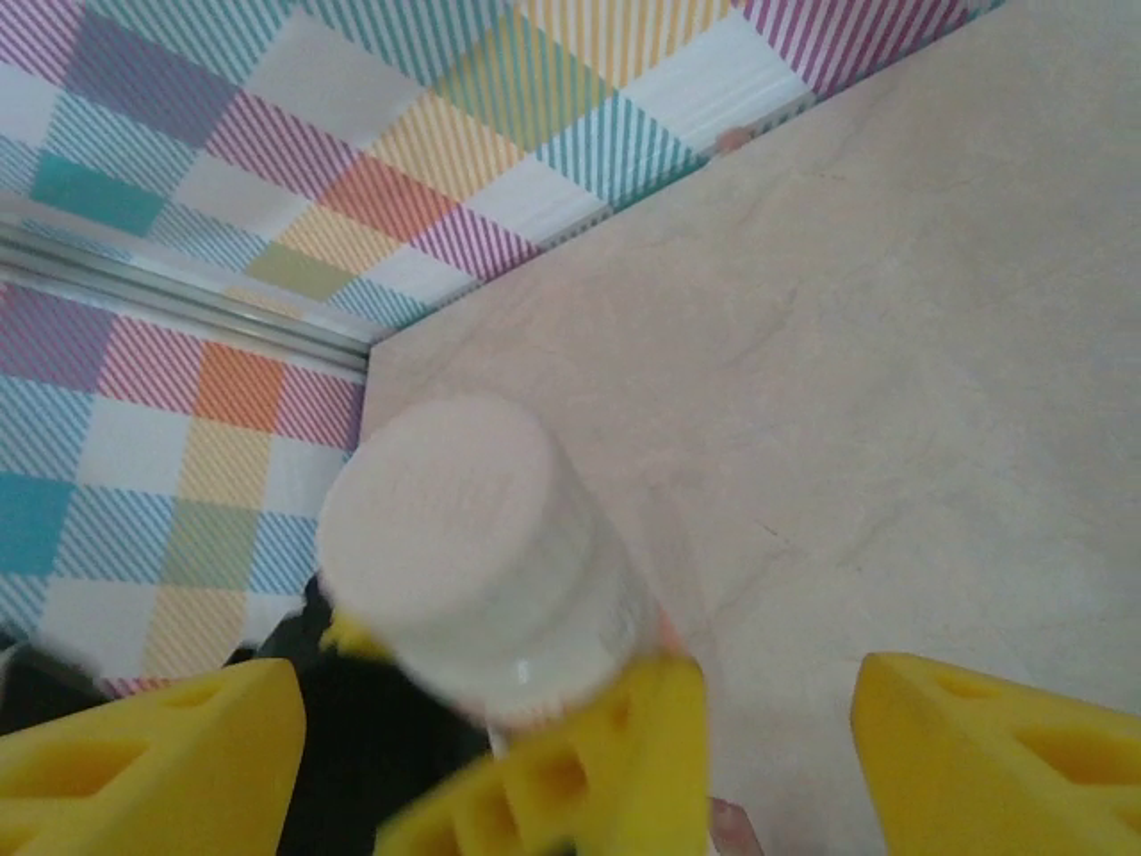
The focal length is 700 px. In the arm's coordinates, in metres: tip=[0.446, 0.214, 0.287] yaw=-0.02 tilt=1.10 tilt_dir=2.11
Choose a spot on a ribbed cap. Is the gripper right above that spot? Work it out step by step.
Ribbed cap: pixel (467, 530)
Spot straight below the gripper: (1085, 709)
Gap right in the picture ~ -0.007 m
Gap up in the picture ~ 0.022 m
Picture right, in the arm's axes = (cos(yaw), sin(yaw)) = (cos(-0.02), sin(-0.02)) = (1.000, -0.020)
Picture up, in the arm's axes = (-sin(yaw), cos(yaw)) = (0.020, 1.000)
Move = gap right * picture right + gap up * picture up = -0.007 * (1.000, -0.020) + 0.022 * (0.020, 1.000) = (-0.007, 0.022) m
Goal = tip + move = (0.446, 0.214) + (-0.007, 0.022) = (0.439, 0.236) m
Distance to move = sqrt((-0.007)**2 + 0.022**2) = 0.023 m
Lined up (within 0.02 m)? 0.023 >= 0.02, so no
